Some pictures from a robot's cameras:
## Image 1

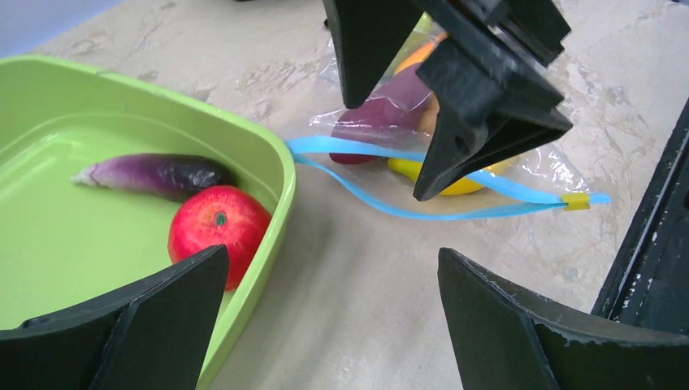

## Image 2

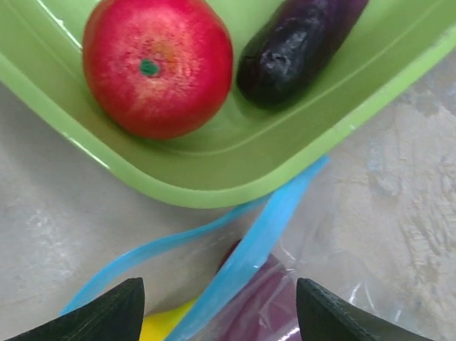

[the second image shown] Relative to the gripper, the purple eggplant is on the right.
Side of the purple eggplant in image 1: left.
